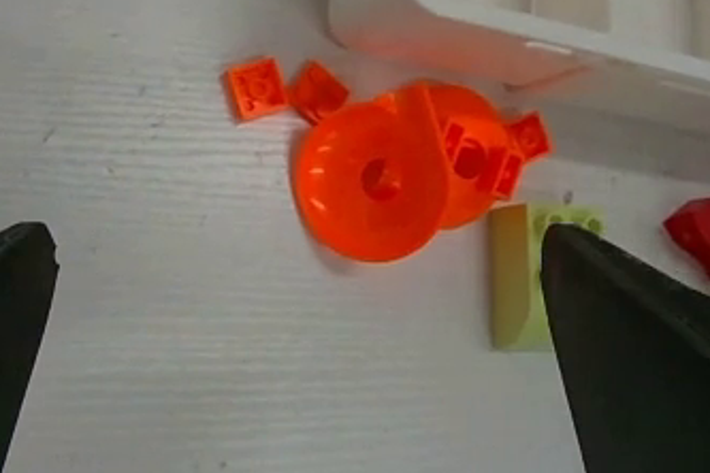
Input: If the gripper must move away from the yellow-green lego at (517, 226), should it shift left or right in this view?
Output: left
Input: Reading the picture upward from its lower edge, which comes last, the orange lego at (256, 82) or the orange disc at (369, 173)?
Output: the orange lego
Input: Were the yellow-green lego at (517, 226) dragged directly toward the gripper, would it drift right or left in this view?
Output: left
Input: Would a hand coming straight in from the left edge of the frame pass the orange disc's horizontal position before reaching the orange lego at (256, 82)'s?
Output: no
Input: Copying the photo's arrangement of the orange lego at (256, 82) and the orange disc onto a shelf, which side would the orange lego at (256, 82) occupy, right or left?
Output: left
